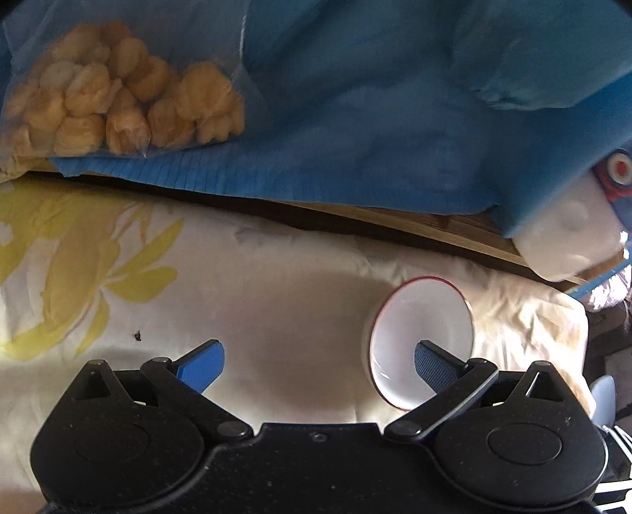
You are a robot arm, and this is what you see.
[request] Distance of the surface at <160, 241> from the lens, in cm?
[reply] 15.7cm
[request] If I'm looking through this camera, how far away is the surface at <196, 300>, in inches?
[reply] 6.5in
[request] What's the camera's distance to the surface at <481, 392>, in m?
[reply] 0.073m
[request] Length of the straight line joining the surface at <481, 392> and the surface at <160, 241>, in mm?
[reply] 173mm
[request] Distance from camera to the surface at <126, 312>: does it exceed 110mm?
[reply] yes
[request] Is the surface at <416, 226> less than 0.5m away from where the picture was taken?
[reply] yes
